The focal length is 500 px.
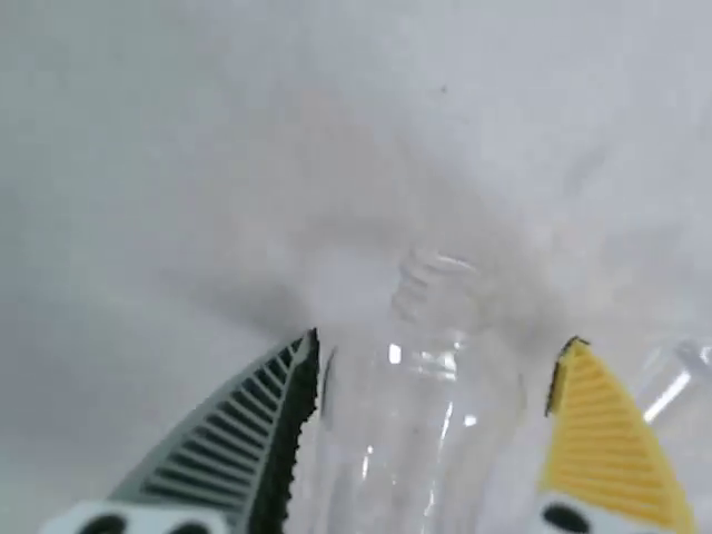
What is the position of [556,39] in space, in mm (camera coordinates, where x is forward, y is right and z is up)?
(96, 38, 44)

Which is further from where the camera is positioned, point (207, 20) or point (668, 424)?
point (668, 424)

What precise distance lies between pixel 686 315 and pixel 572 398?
1.67 inches

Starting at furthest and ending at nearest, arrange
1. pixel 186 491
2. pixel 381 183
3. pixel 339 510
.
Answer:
pixel 339 510 → pixel 381 183 → pixel 186 491

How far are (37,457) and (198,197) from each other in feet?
0.303

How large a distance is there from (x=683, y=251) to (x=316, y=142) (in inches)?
3.42

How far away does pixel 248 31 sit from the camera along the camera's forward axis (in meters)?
0.095

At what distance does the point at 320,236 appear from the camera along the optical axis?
11.3 cm

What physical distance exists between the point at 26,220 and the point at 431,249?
0.295 ft

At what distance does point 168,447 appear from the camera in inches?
3.45

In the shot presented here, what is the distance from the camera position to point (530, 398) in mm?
130

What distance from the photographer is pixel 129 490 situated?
80 millimetres

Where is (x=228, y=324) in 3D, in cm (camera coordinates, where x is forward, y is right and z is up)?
(12.2, -3.1, -1.3)

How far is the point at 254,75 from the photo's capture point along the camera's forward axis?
9.8 cm

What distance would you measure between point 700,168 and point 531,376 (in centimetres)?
6.0

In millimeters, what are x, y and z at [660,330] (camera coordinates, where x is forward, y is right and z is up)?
(125, 75, -15)

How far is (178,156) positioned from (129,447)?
0.084 metres

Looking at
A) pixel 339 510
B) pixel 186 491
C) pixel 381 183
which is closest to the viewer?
pixel 186 491

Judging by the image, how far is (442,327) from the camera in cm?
12.2

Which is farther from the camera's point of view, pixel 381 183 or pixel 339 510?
pixel 339 510

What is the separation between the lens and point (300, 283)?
118 millimetres

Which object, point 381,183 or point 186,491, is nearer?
point 186,491

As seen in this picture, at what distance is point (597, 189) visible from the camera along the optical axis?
10.9cm
